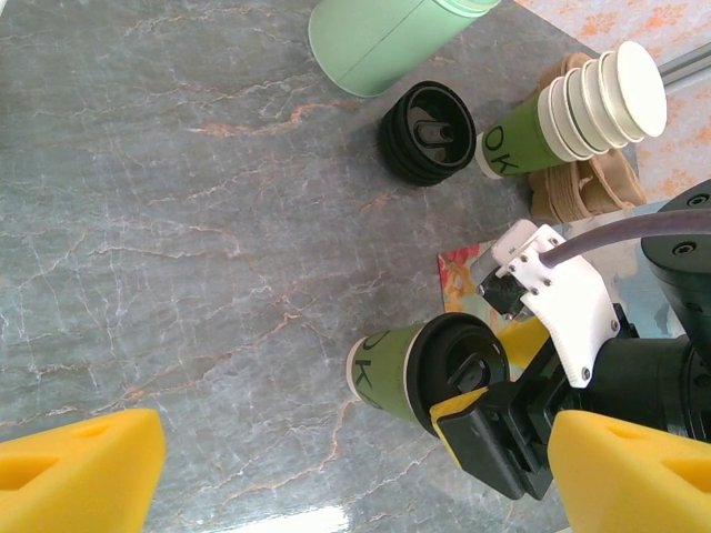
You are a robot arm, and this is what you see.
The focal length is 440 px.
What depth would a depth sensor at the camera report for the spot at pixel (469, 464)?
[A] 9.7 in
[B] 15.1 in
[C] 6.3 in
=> A
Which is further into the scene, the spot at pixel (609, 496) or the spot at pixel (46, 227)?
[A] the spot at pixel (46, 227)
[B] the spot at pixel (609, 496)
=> A
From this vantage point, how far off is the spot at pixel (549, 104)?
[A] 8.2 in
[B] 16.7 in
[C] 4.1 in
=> B
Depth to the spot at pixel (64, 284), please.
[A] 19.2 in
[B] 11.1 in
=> B
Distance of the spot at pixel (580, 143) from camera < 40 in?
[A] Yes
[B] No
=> A
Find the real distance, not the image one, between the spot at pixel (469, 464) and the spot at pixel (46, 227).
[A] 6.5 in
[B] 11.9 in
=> B
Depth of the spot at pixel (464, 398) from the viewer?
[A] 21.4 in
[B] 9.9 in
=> B
